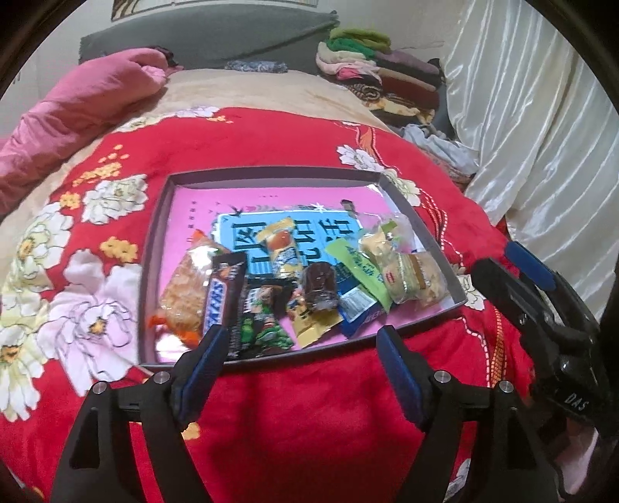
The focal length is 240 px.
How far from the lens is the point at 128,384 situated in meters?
0.120

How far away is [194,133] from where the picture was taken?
37.5cm

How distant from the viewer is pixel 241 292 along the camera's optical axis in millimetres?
162

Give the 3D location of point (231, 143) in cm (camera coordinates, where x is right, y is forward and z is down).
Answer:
(-13.1, 37.1, -21.5)

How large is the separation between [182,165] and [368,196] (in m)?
0.283

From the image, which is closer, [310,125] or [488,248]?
[488,248]

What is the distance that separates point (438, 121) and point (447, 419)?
1.930 m

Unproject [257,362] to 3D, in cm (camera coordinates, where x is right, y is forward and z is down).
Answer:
(-3.1, 14.5, 6.3)

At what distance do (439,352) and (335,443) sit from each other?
0.131 m

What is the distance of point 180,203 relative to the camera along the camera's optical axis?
0.249 metres

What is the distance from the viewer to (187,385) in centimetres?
7.0

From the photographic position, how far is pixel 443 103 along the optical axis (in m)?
1.253

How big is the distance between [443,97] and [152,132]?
1879 millimetres

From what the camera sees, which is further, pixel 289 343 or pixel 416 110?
pixel 416 110

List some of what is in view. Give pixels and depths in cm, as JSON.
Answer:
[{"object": "tray", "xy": [155, 232], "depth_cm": 19.9}]

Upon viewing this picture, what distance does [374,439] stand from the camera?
0.147 meters

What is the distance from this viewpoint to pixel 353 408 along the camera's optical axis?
0.528ft

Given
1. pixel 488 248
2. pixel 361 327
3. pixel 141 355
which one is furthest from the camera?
pixel 488 248
